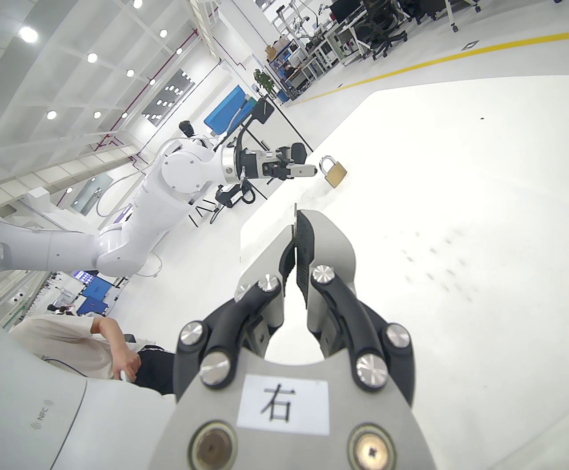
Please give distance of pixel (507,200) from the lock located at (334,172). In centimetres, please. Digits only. 28.5
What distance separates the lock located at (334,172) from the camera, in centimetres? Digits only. 43.8
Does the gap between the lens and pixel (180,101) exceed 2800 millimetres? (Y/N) Y
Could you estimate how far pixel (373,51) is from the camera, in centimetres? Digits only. 337.5
